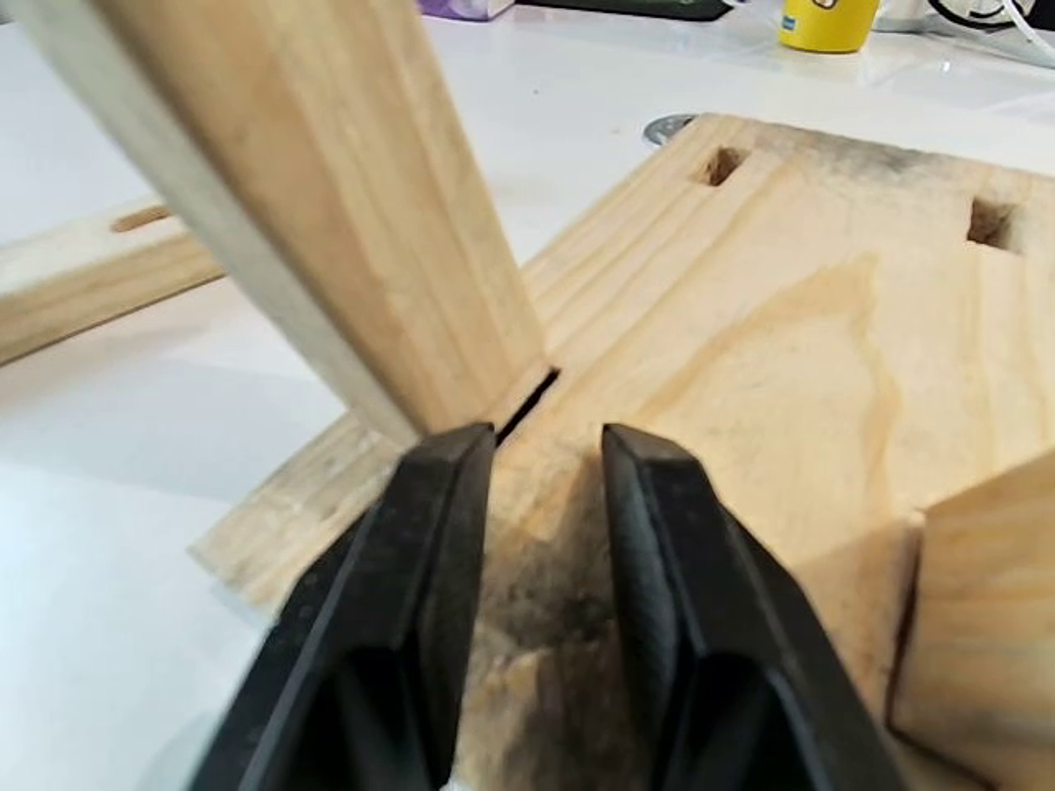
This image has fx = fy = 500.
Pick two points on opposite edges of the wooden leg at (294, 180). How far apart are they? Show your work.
Actual span: about 4.7 cm
Edges: (212, 249), (435, 64)
Apparent span = sqrt((435 - 212)^2 + (249 - 64)^2) = 290 px
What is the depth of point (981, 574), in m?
0.072
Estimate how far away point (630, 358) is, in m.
0.124
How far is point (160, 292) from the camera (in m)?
0.179
